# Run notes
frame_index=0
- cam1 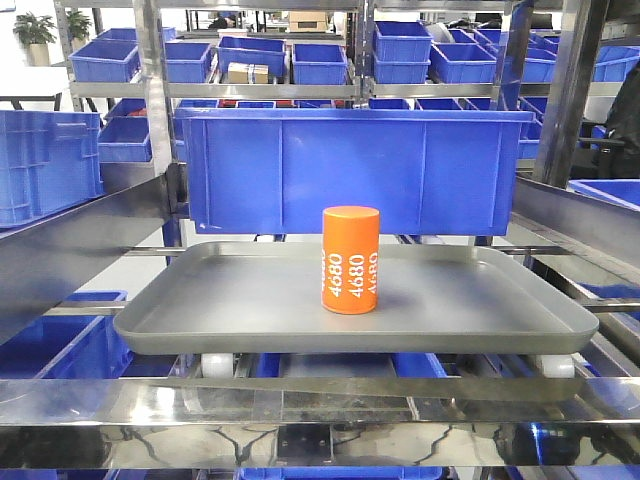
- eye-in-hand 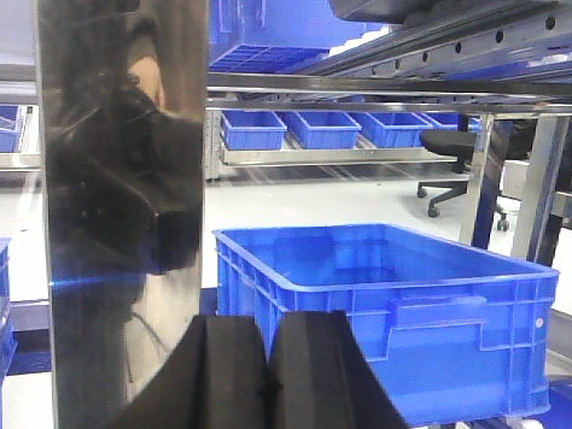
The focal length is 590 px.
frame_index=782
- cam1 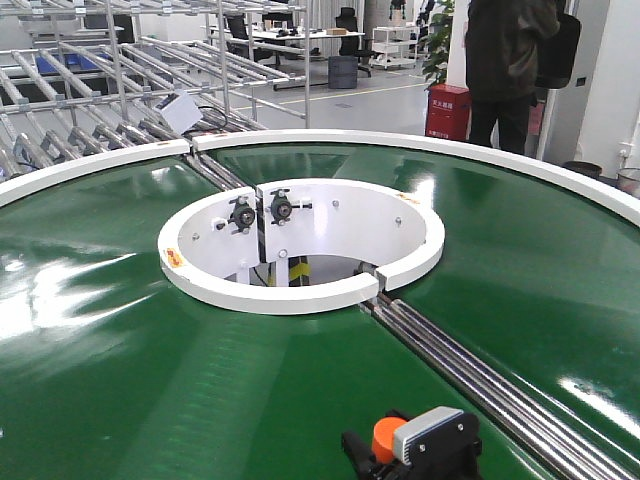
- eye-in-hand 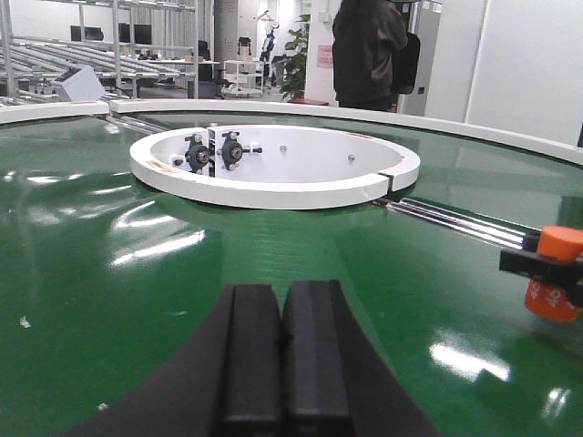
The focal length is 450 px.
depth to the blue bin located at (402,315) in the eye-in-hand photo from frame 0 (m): 0.603
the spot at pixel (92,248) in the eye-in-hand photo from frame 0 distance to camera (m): 0.178
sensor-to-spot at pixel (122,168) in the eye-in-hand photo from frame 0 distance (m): 0.196
